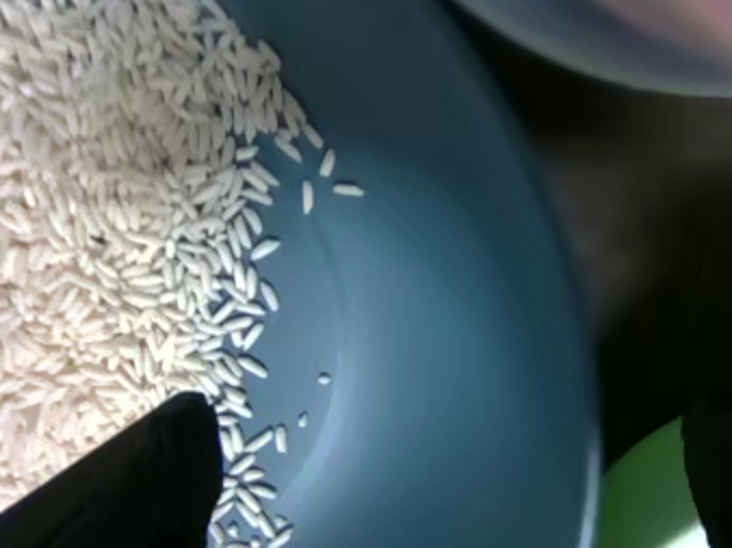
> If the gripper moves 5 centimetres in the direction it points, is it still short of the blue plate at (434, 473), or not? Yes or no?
no
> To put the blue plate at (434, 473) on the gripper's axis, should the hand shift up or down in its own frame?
down
